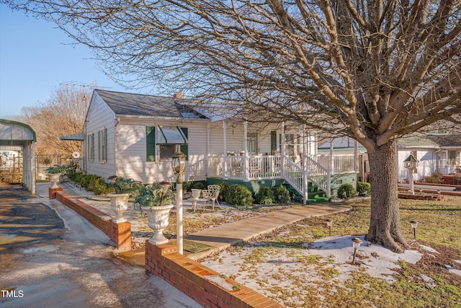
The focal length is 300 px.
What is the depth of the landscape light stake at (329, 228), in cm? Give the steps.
Opposite edges: (331, 219), (329, 236)
Real size: about 36.7 cm
Size in the image = sqrt((331 - 329)^2 + (236 - 219)^2) = 17 px
Distance from the camera = focal length * real size / size in the image = 300 * 36.7 / 17 = 647.6 cm
